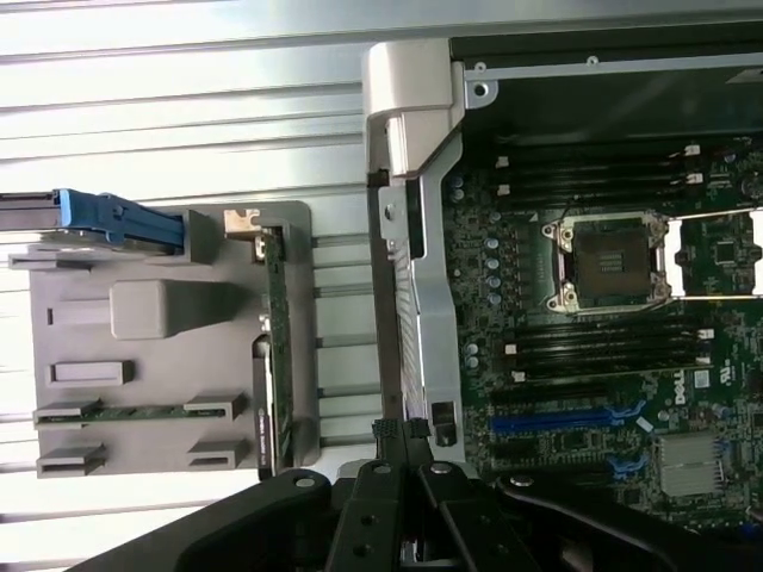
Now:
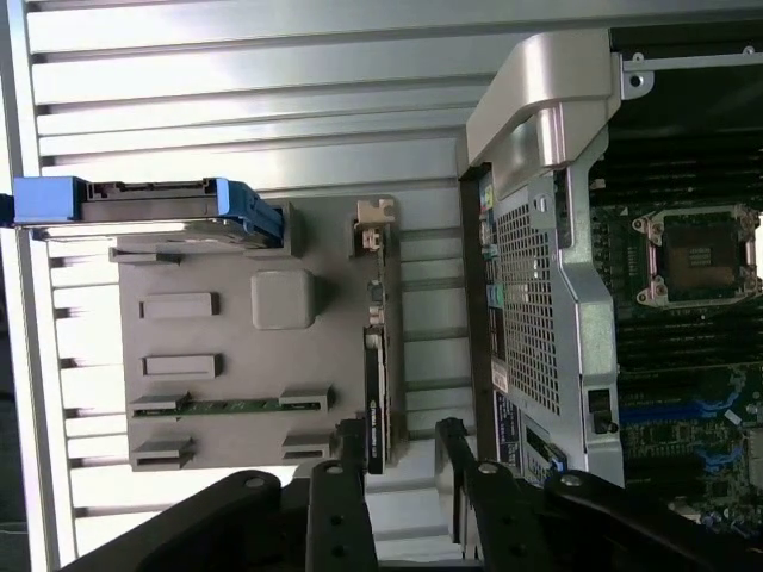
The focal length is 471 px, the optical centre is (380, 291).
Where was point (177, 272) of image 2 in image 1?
[88, 278]
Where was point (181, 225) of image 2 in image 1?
[38, 236]
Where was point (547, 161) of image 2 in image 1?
[396, 171]
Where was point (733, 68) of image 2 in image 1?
[584, 77]
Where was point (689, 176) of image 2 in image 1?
[600, 182]
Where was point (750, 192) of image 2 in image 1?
[661, 198]
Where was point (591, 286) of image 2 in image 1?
[436, 298]
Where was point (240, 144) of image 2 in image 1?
[152, 151]
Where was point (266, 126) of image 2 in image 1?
[178, 133]
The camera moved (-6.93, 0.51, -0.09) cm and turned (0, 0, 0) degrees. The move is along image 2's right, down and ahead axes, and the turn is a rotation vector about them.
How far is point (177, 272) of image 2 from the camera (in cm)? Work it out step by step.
Same point in image 1: (88, 278)
Lens distortion: small
With the camera's turn undone = (88, 278) rotated by (0, 0, 0) degrees = (88, 278)
Parallax in x = 88 − 177 = -89 px
Pixels from centre = 88 − 380 = -292 px
Depth = (focal length × move right − pixels from centre × move ahead) ÷ parallax = (471 × (-6.93) − (-292) × (-0.09)) ÷ (-89) = (-3264.03 − 26.28) ÷ (-89) = -3290.31 ÷ (-89) = 37.0 cm
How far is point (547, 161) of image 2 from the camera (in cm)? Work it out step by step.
Same point in image 1: (396, 171)
Lens distortion: small
With the camera's turn undone = (396, 171) rotated by (0, 0, 0) degrees = (396, 171)
Parallax in x = 396 − 547 = -151 px
Pixels from centre = 396 − 380 = 16 px
Depth = (focal length × move right − pixels from centre × move ahead) ÷ parallax = (471 × (-6.93) − 16 × (-0.09)) ÷ (-151) = (-3264.03 − (-1.44)) ÷ (-151) = -3262.59 ÷ (-151) = 21.6 cm
